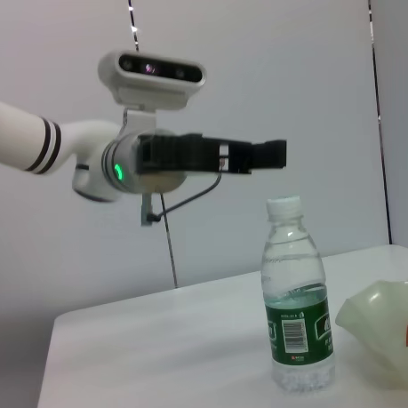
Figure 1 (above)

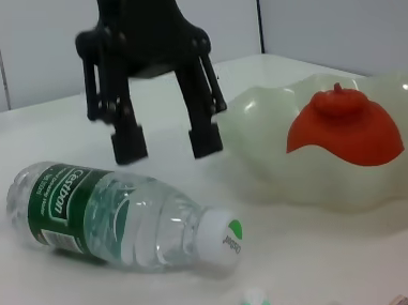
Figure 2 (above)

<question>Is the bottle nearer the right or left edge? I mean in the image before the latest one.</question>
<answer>Right.</answer>
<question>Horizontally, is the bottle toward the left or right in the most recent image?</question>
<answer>Left.</answer>
